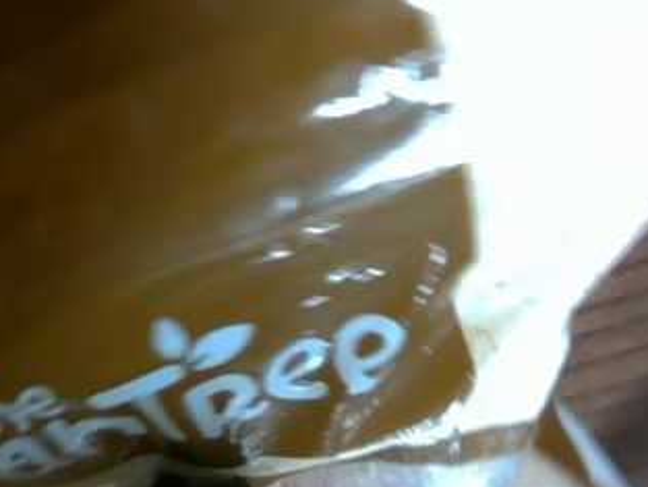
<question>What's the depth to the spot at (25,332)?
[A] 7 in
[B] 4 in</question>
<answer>B</answer>
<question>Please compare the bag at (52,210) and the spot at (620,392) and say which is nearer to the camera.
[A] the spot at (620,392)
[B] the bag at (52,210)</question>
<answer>B</answer>
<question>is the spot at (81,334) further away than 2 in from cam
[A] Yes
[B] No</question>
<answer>A</answer>
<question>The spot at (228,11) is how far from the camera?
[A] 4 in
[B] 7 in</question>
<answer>A</answer>
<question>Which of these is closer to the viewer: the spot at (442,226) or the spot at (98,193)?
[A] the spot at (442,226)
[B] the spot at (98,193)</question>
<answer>B</answer>
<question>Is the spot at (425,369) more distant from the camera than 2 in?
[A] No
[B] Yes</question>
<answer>B</answer>
